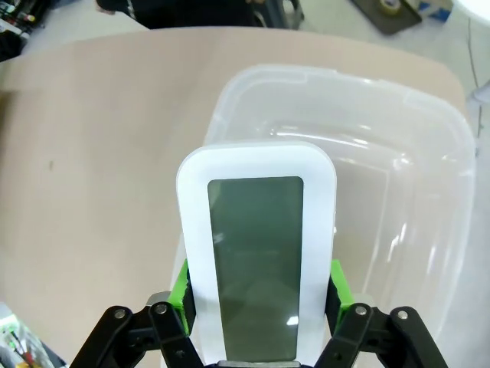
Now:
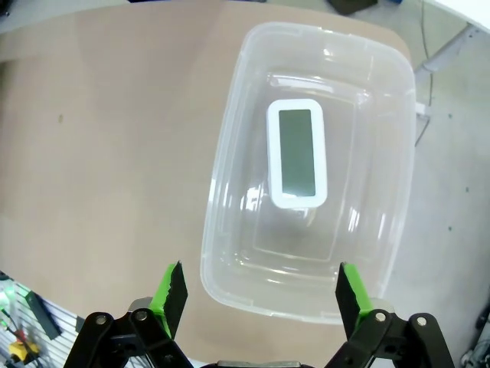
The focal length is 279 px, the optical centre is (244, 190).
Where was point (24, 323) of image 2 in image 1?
[32, 347]
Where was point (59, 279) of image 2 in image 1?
[51, 327]
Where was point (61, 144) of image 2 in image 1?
[51, 194]
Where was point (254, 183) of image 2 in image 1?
hidden
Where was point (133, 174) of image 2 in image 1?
[115, 242]
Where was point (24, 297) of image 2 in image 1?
hidden
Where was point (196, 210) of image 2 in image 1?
hidden
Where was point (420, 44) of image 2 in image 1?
[468, 67]
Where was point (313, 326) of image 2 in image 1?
out of view
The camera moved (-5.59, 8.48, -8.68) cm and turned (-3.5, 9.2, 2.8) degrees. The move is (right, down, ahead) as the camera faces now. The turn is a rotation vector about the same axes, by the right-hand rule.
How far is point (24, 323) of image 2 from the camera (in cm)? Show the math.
Same point in image 1: (32, 347)
Lens distortion: too large to triangulate
Estimated depth ≈ 60.1 cm
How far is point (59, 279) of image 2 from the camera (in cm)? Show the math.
Same point in image 1: (51, 327)
Lens distortion: too large to triangulate
Estimated depth ≈ 42.7 cm
